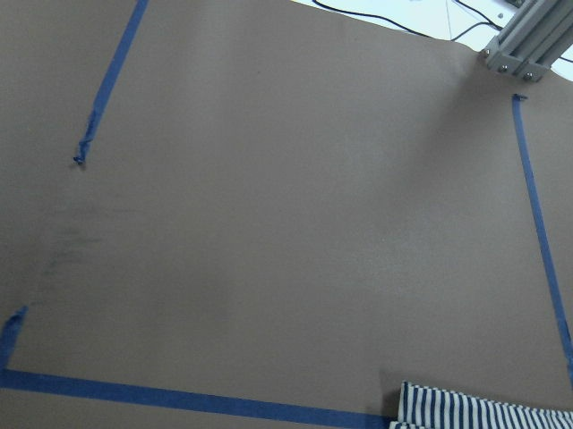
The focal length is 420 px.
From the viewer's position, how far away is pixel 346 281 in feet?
1.031

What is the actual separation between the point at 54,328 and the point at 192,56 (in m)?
0.257

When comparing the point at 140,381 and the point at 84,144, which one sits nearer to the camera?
the point at 140,381

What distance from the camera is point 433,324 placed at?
31.4 centimetres

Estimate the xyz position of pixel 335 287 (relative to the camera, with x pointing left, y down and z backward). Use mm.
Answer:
(-36, 52, -310)

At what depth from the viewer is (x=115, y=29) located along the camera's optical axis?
0.376 meters

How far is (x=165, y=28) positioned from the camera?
1.281ft

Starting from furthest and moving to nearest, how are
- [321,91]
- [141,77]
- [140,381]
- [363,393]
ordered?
[321,91], [141,77], [363,393], [140,381]

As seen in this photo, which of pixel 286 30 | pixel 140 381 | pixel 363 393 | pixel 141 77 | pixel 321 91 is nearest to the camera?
pixel 140 381

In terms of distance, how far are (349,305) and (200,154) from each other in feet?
0.547

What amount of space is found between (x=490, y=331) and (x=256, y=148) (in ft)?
0.775

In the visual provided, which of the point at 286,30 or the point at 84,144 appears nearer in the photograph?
the point at 84,144

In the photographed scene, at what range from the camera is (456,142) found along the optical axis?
1.335 feet

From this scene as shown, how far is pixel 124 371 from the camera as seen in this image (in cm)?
25.5

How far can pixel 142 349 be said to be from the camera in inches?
10.36

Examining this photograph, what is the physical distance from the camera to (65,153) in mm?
312

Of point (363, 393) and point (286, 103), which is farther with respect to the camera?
point (286, 103)

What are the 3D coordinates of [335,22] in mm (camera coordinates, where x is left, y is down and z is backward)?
(-52, -210, -449)

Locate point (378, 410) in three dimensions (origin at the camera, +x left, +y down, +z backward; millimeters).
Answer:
(-60, 128, -275)

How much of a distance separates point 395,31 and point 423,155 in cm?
16.8

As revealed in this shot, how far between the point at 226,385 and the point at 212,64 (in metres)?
0.276

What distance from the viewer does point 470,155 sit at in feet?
1.324

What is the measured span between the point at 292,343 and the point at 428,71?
327mm
